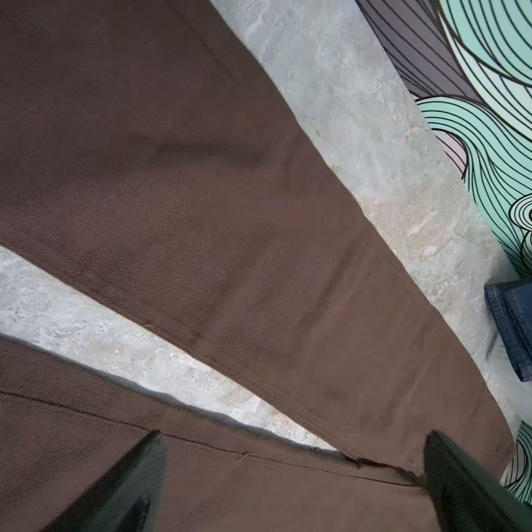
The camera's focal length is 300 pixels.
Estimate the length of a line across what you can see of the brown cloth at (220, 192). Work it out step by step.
True size ≈ 22.0 cm
Opposite edges: (143, 325), (279, 94)
Apparent size = √((279 - 143)² + (325 - 94)²) = 268 px
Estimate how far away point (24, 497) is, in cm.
19.4
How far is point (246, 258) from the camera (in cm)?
27.1
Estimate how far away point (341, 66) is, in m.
0.312
